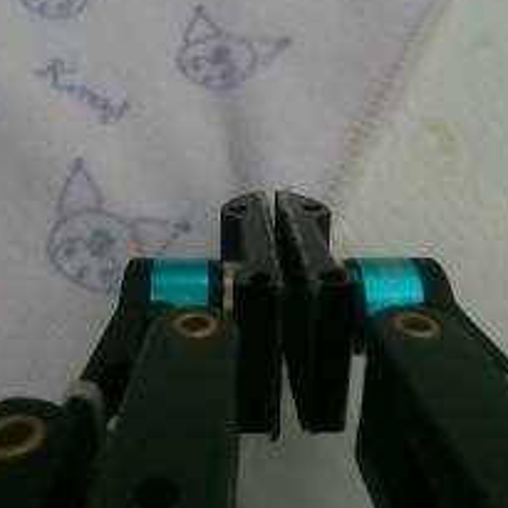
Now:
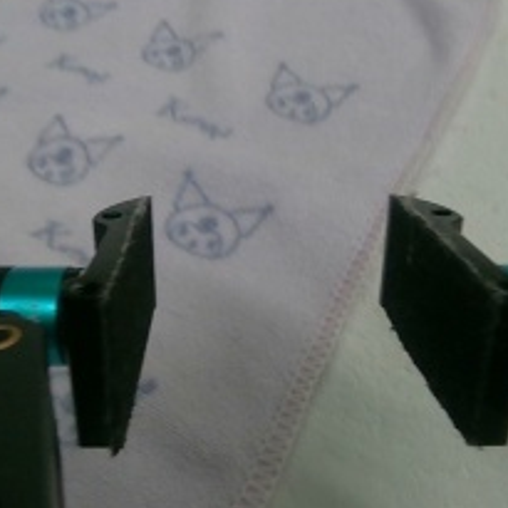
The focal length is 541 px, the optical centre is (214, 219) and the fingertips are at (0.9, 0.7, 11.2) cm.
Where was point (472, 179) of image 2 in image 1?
out of view
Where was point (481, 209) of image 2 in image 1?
out of view
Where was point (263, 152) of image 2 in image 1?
out of view
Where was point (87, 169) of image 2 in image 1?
[87, 2]
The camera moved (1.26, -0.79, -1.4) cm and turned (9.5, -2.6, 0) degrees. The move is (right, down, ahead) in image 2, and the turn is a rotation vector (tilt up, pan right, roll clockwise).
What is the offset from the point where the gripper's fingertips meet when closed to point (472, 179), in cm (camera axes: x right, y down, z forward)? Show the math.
Same point in image 1: out of view, so can't triangulate
Estimated depth ≈ 15.6 cm
Right of the camera = (x − centre x) × depth ÷ focal length = (472 − 214) × 15.6 ÷ 541 = 7.4 cm
Down from the camera = (y − centre y) × depth ÷ focal length = (179 − 219) × 15.6 ÷ 541 = -1.2 cm
From the fingertips = (right, down, depth) − fingertips = (7.4, -1.2, 15.6) − (0.9, 0.7, 11.2) = (6.5, -1.9, 4.4) cm
If I closed now, would that point be between the fingertips? no
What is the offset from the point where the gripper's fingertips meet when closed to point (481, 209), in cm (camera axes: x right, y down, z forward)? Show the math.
Same point in image 1: out of view, so can't triangulate
Estimated depth ≈ 15.0 cm
Right of the camera = (x − centre x) × depth ÷ focal length = (481 − 214) × 15.0 ÷ 541 = 7.4 cm
Down from the camera = (y − centre y) × depth ÷ focal length = (209 − 219) × 15.0 ÷ 541 = -0.3 cm
From the fingertips = (right, down, depth) − fingertips = (7.4, -0.3, 15.0) − (0.9, 0.7, 11.2) = (6.5, -1.0, 3.8) cm
If I closed now, would that point be between the fingertips? no
